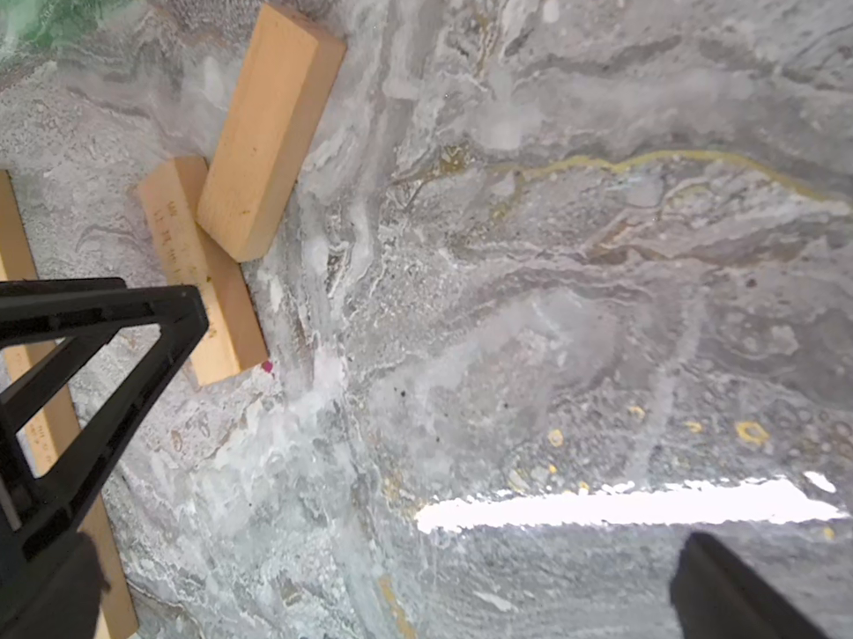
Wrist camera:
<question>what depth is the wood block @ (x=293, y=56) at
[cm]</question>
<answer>That's 17.3 centimetres.</answer>
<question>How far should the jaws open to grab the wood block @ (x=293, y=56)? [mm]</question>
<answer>That'd be about 28 millimetres.</answer>
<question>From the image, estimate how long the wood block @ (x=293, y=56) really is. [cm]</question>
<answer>It comes to about 7.6 centimetres.</answer>
